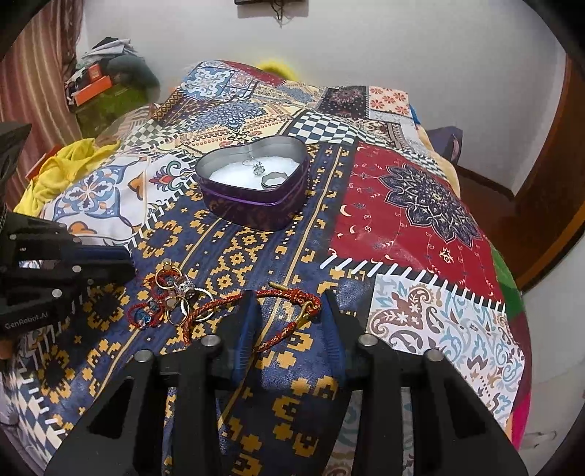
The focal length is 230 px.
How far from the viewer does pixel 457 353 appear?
0.085 m

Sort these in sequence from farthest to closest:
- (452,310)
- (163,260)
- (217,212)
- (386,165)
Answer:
(386,165)
(217,212)
(163,260)
(452,310)

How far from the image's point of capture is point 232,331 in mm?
84

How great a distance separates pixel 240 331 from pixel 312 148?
0.217m

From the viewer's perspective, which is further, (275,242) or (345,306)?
(275,242)

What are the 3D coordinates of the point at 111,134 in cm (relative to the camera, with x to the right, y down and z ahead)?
(-87.9, -54.1, 79.1)

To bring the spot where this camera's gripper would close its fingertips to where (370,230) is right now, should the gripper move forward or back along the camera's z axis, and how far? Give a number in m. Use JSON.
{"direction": "forward", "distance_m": 0.027}

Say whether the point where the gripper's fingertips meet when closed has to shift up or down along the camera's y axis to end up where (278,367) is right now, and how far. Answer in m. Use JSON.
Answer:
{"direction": "down", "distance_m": 0.025}

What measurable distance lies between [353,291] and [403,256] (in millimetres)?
47

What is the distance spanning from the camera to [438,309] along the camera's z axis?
107 millimetres

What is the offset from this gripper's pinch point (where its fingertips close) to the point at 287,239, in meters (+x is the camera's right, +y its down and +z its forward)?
(0.000, -0.038, 0.027)

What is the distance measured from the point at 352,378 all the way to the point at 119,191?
254 millimetres

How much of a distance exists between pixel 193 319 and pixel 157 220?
108 mm

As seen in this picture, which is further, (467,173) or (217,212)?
(467,173)

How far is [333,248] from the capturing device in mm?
147

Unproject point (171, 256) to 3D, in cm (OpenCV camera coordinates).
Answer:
(-8.4, 1.0, 15.2)

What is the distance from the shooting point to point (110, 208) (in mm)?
179

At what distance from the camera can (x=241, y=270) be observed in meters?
0.141

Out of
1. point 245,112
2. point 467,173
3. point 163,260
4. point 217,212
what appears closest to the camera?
point 163,260

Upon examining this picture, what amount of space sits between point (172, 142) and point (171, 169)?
0.297 feet

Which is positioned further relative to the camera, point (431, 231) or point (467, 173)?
point (467, 173)

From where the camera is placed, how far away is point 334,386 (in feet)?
0.289

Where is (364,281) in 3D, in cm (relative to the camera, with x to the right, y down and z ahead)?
(4.6, 2.3, 12.5)

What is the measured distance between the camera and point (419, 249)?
14.1 centimetres

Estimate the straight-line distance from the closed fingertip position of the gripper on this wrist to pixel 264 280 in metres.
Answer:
0.020

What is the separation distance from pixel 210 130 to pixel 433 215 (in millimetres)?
280

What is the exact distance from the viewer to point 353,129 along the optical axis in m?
0.291
